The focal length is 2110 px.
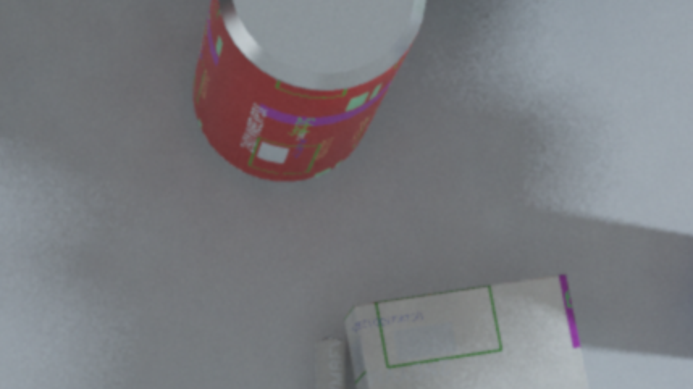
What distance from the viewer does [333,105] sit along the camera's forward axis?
67.3 centimetres

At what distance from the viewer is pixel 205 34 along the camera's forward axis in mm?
704

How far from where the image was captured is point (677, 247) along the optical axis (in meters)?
0.78

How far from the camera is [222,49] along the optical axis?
674 millimetres

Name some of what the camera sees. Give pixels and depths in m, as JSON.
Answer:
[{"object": "can", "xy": [304, 33], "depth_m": 0.654}]

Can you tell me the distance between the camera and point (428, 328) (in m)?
0.73

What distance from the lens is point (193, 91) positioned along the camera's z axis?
76.6 centimetres

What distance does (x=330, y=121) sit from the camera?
0.69 meters
